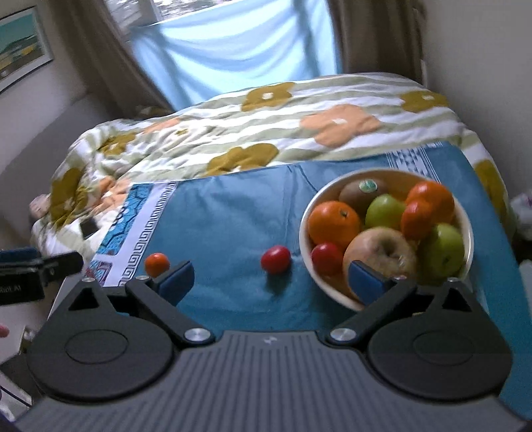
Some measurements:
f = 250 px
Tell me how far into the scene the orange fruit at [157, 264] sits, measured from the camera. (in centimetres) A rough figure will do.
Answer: 30 cm.
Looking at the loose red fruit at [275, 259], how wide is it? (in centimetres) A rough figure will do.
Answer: 3 cm.
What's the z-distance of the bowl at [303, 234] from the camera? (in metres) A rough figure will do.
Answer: 0.26 m.
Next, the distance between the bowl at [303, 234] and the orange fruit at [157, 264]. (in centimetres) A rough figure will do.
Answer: 19 cm.
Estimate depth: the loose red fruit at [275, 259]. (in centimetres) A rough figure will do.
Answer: 27 cm.
